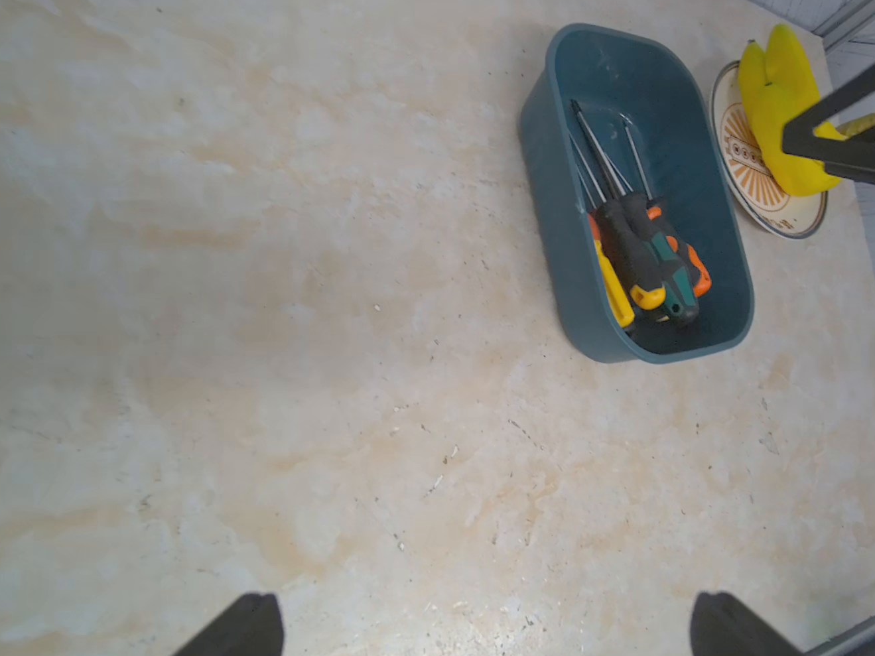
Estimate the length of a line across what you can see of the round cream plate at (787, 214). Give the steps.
Actual size ≈ 18.6 cm
Edge pixels: (712, 93), (806, 236)
Size in the image = sqrt((806 - 712)^2 + (236 - 93)^2) = 171 px
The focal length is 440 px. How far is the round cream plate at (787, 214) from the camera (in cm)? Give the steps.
Depth = focal length * actual size / size in the image = 440 * 18.6 / 171 = 47.9 cm
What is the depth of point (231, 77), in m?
0.278
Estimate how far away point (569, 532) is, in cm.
32.5
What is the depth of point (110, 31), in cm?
25.4
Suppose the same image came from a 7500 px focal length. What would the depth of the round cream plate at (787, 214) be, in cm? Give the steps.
Depth = focal length * actual size / size in the image = 7500 * 18.6 / 171 = 815.8 cm
